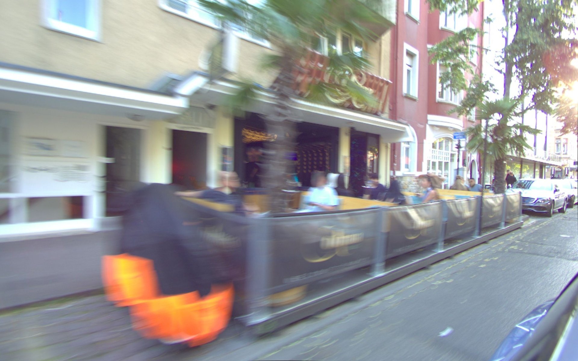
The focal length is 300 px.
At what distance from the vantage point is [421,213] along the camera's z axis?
15.2 feet

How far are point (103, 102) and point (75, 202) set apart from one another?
24.9 ft

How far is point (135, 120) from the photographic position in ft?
21.3

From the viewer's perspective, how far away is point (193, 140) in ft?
29.5

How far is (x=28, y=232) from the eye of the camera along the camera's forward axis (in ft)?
17.4

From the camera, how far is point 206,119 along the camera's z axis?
7.58 m

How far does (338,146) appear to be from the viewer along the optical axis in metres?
10.9

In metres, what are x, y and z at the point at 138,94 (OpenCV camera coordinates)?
(-2.61, -1.41, 5.33)

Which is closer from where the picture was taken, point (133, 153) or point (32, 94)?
point (32, 94)

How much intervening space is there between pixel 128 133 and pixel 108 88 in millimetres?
3687

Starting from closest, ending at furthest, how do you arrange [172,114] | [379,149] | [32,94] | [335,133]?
[32,94] < [172,114] < [335,133] < [379,149]

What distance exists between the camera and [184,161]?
9.50 metres

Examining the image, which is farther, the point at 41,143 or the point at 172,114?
the point at 172,114

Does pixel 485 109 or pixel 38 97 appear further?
pixel 485 109

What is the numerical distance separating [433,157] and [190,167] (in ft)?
41.2

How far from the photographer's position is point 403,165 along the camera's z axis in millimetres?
13673

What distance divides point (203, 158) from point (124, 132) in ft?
8.41

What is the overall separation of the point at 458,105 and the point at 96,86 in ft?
39.1

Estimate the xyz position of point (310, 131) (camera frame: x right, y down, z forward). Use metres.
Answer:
(1.03, -1.75, 12.08)

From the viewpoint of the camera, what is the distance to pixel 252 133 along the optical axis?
10562mm

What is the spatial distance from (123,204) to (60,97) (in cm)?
473

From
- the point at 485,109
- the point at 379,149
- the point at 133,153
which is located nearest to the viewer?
the point at 133,153

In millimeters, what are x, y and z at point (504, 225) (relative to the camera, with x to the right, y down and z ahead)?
(5718, 1218, 7792)
